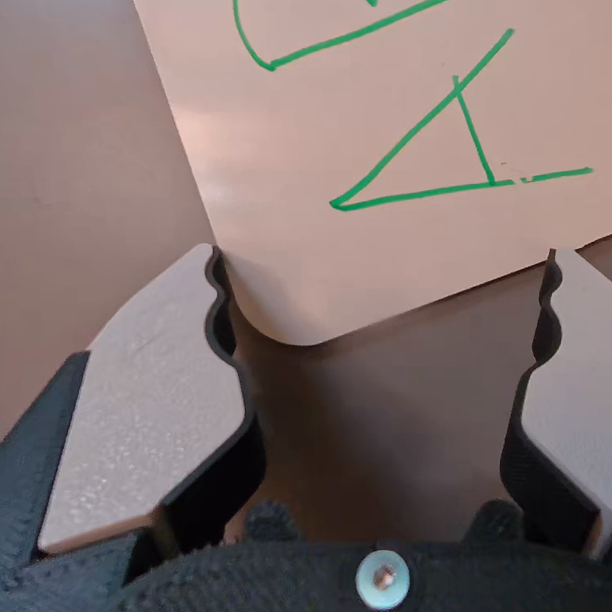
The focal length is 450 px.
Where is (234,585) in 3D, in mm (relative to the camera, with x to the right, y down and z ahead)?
(-7, 30, 54)

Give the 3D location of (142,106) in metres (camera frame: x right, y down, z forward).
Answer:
(-0.050, -0.065, 0.153)

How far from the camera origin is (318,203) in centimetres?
14.4

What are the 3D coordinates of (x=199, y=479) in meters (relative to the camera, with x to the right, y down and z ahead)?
(-0.014, 0.024, 0.070)

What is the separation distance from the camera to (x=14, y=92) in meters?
0.16

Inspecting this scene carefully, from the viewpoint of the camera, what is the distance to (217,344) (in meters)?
0.10

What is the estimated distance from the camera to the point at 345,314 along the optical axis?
143 mm

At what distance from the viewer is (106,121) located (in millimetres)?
154

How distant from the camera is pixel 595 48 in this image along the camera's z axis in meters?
0.13

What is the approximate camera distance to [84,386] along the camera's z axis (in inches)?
3.46

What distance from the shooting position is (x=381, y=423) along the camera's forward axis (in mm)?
141

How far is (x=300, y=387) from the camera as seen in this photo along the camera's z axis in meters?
0.14
